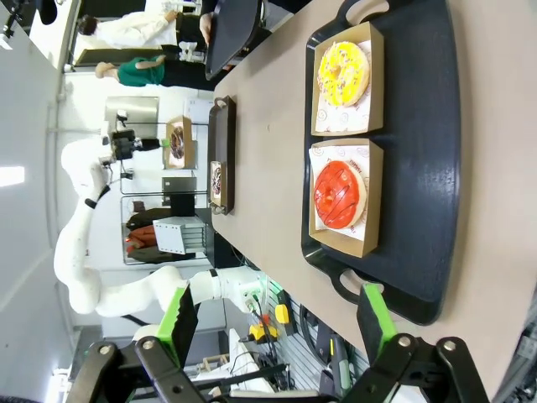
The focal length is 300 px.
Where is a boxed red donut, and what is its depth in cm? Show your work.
Position in the image: (346, 186)
Endpoints: (346, 138), (346, 253)
Apparent size = 253 - 138 = 115 px
True size ≈ 15.2 cm
Distance from the camera = focal length × true size / apparent size = 300 × 15.2 / 115 = 39.7 cm
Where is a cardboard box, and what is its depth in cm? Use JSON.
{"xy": [362, 33], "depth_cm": 33.9}
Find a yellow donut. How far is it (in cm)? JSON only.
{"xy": [344, 70], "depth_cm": 37.4}
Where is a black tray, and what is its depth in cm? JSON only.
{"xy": [418, 138], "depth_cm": 31.0}
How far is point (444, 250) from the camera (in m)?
0.284
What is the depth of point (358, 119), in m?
0.372
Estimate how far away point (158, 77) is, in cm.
261.5
